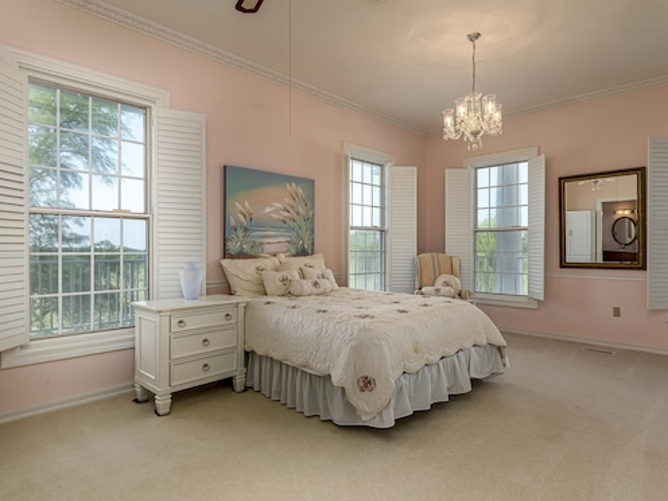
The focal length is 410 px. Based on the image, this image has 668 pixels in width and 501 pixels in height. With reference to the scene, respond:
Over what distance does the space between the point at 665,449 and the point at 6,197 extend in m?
4.26

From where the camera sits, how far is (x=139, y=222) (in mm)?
3531

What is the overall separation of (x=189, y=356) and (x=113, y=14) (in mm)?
2666

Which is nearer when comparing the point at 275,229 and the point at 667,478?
the point at 667,478

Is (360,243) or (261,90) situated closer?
(261,90)

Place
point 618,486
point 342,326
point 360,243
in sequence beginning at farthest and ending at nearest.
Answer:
point 360,243
point 342,326
point 618,486

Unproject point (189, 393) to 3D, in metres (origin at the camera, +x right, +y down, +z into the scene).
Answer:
(-1.12, 1.13, 3.31)

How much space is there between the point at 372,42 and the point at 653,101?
10.5 ft

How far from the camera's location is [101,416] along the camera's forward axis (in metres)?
2.92

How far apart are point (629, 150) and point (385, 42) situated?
120 inches

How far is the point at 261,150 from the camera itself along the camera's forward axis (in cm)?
425

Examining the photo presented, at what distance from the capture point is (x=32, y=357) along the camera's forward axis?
296 centimetres

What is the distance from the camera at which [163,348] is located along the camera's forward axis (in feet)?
9.63

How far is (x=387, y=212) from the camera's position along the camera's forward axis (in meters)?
5.64

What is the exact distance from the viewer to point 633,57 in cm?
369

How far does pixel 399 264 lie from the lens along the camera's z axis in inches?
221

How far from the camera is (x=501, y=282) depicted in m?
5.51

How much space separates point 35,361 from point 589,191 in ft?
18.1

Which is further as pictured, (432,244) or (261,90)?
(432,244)

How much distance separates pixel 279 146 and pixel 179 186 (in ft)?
3.97

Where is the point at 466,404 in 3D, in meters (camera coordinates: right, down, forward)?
(0.99, 1.14, 2.96)

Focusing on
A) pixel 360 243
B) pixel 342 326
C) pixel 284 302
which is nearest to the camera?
pixel 342 326

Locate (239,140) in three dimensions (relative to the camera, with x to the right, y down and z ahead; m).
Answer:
(-0.91, -1.07, 4.07)
